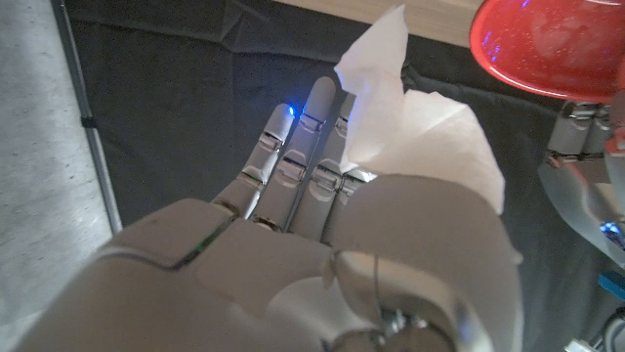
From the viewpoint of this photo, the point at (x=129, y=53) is 51.0 cm away.
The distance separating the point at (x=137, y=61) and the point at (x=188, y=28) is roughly 15.4 cm.
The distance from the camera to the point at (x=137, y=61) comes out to 51.5 cm.
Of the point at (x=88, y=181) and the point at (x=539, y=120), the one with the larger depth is the point at (x=88, y=181).
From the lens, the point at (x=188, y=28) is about 48.2 cm away.
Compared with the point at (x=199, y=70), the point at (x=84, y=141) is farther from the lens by 9.7 cm.
